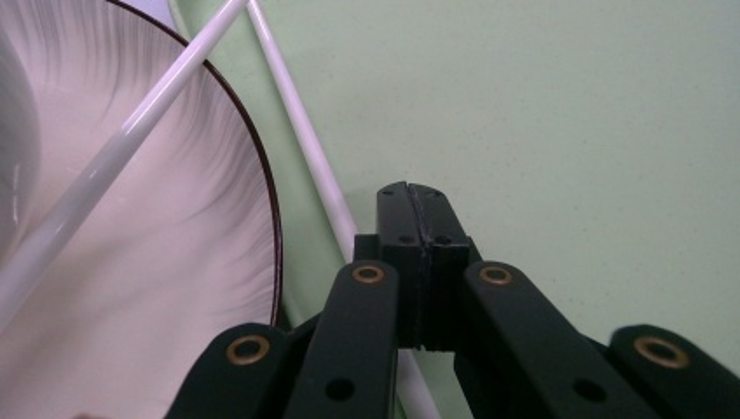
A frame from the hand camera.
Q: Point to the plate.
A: 177,262
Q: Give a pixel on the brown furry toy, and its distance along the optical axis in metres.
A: Can't see any brown furry toy.
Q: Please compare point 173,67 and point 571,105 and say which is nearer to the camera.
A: Point 173,67.
